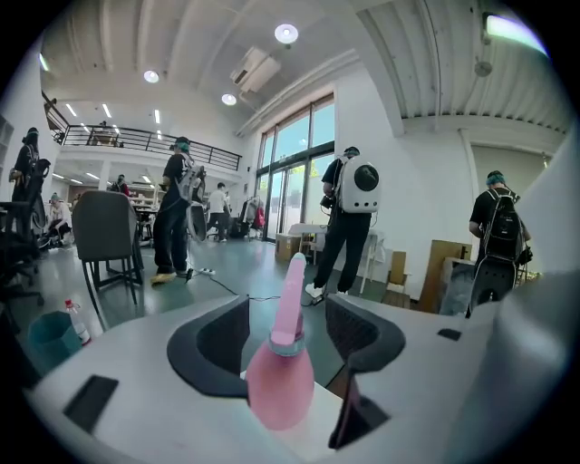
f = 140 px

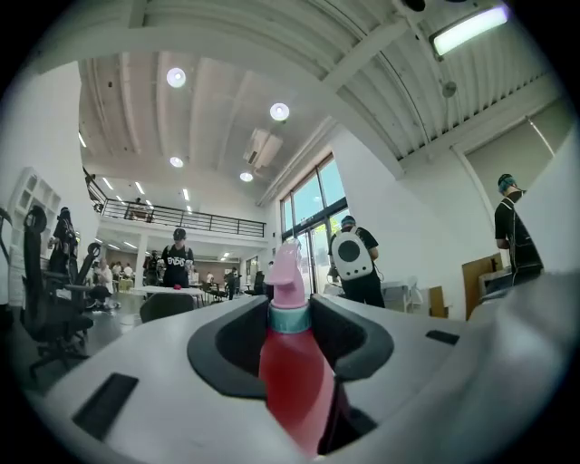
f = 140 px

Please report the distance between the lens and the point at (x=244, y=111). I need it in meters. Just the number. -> 3.5
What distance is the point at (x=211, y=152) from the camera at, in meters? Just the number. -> 4.9
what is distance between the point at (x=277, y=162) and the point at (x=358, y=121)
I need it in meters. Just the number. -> 4.8
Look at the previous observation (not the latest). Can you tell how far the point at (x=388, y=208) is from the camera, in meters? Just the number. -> 1.8
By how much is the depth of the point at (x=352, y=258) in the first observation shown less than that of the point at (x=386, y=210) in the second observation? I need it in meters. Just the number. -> 1.0
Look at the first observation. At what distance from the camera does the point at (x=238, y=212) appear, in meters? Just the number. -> 5.3
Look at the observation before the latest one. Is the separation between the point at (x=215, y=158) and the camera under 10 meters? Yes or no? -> Yes
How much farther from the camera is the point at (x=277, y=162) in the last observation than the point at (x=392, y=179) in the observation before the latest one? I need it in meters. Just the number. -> 3.7
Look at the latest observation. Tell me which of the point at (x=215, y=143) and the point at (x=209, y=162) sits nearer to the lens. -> point at (x=215, y=143)
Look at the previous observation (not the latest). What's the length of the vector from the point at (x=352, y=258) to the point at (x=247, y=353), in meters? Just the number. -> 1.1
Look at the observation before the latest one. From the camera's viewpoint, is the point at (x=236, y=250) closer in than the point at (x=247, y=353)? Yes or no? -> No
